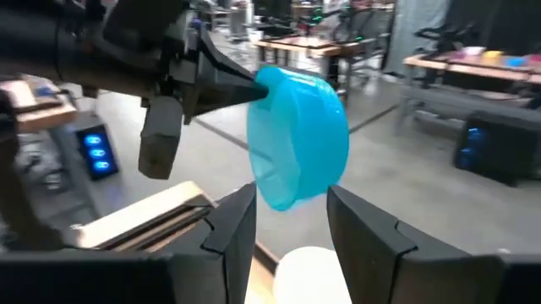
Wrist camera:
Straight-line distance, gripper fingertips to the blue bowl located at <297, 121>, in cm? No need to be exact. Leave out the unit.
10
